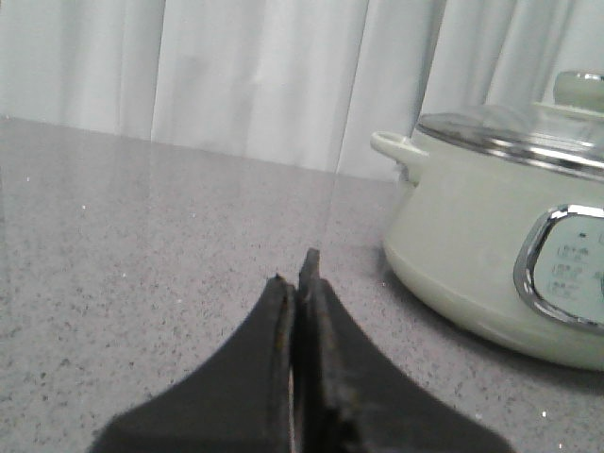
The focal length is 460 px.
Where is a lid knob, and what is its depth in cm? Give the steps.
Position in the image: (578, 88)
Opposite edges: (577, 107), (582, 71)
Size in the image = sqrt((582 - 577)**2 + (107 - 71)**2) = 36 px
Real size ~ 2.7 cm
Depth = focal length * real size / size in the image = 460 * 2.7 / 36 = 34.5 cm
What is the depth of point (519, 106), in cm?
76.1
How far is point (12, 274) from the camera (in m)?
0.321
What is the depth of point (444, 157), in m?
0.332
